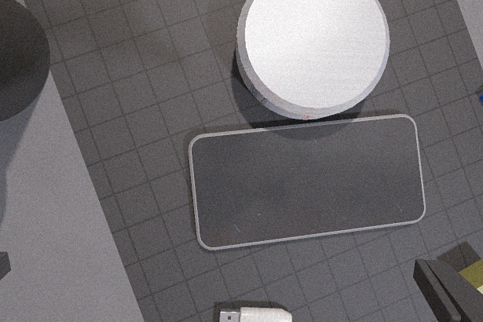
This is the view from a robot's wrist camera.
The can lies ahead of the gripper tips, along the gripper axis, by 0.121 metres.
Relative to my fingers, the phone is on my right.
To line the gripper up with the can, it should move 0.038 metres right and 0.052 metres up.
